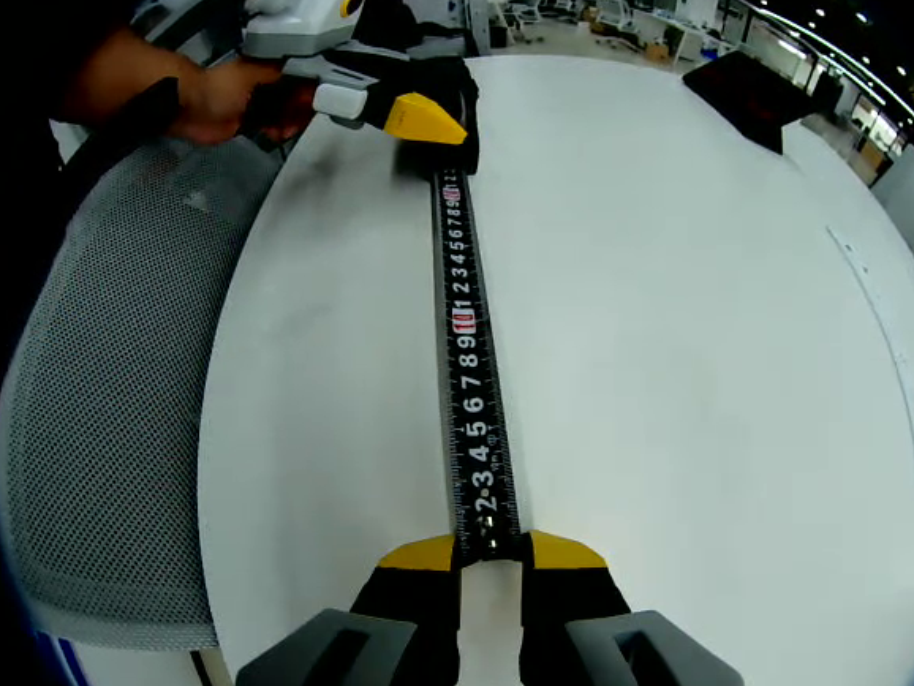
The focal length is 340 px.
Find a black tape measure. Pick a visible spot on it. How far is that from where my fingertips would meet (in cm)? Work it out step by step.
Where the fingertips would meet: at (501, 523), depth ≈ 12.5 cm
Black tape measure: at (486, 523), depth ≈ 10.6 cm
Forward = object depth - fingertip depth = 10.6 - 12.5 = -1.9 cm
Right of the fingertips ≈ -0.6 cm
Down from the fingertips ≈ -0.9 cm
Straight-line distance = √(forward² + right² + down²) = √((-1.9)² + (-0.6)² + (-0.9)²) = 2.2 cm
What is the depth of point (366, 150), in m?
0.239
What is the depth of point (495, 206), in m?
0.193
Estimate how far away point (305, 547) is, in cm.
12.4
